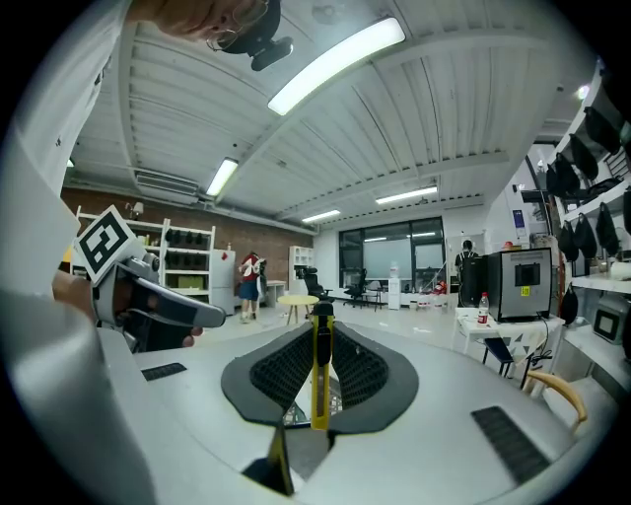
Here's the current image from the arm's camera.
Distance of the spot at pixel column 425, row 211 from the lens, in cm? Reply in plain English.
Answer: Its depth is about 363 cm.
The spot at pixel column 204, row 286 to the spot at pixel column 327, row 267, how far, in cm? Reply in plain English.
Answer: roughly 380 cm
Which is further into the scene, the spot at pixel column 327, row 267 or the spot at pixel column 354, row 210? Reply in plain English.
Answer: Looks like the spot at pixel column 327, row 267.
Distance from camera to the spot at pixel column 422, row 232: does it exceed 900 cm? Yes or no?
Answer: no
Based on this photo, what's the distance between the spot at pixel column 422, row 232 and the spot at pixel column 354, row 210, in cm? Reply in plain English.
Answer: ~210 cm
